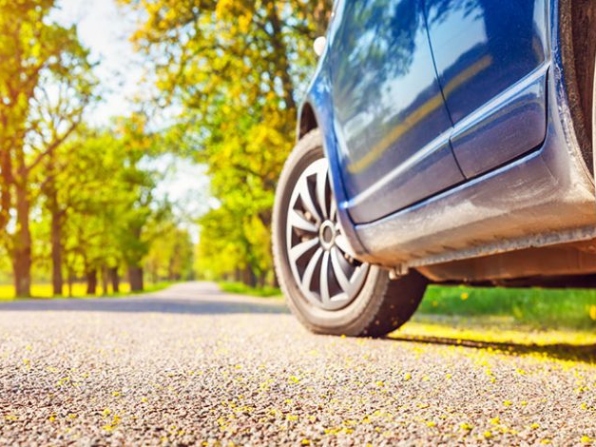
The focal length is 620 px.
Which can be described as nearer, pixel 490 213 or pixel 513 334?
pixel 490 213

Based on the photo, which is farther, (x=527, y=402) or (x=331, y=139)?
(x=331, y=139)

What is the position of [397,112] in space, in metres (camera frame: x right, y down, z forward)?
(0.43, -0.48, 2.68)

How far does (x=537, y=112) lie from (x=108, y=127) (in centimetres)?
2774

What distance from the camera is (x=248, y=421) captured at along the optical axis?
1.71 metres

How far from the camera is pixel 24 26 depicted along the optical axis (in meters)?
17.7

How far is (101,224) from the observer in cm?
3117

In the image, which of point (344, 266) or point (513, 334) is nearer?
point (344, 266)

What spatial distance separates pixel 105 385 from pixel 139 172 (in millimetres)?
29695

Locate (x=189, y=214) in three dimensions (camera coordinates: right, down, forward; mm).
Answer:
(-6961, -579, 39578)

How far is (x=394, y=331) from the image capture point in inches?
166

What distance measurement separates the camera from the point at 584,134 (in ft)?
5.88

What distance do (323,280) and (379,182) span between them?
3.37ft

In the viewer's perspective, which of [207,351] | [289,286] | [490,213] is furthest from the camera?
[289,286]

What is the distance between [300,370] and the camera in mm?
2586

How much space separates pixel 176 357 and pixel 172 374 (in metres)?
0.56

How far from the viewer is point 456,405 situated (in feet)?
6.32

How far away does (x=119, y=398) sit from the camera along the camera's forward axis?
201 centimetres

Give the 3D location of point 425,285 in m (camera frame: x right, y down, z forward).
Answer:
(0.78, 0.38, 3.81)

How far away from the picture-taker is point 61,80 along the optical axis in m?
19.0

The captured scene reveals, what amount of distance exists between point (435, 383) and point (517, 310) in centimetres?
495

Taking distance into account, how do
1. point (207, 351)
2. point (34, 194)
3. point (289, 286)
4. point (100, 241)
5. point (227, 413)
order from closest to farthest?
1. point (227, 413)
2. point (207, 351)
3. point (289, 286)
4. point (34, 194)
5. point (100, 241)

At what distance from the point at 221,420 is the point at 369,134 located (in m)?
1.69
